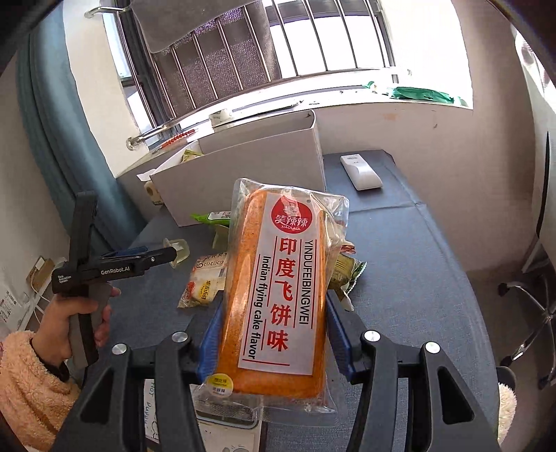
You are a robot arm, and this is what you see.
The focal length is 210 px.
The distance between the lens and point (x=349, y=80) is 0.733 metres.
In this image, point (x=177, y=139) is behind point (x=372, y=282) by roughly 0.531 metres.
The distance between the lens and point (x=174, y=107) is 0.848 metres.
